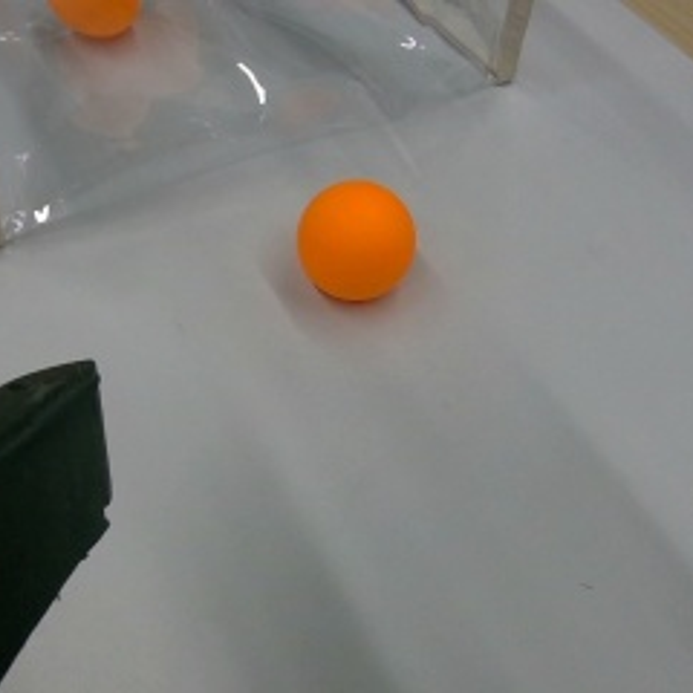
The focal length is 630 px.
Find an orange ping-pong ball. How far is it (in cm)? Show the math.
Position in the image: (356, 223)
Edges: (356, 180), (356, 298)
Apparent size = 298 - 180 = 118 px
Physical size ≈ 3.9 cm
Distance = focal length * physical size / apparent size = 630 * 3.9 / 118 = 20.8 cm
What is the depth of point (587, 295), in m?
0.234
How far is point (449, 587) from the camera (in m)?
0.175
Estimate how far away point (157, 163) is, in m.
0.245
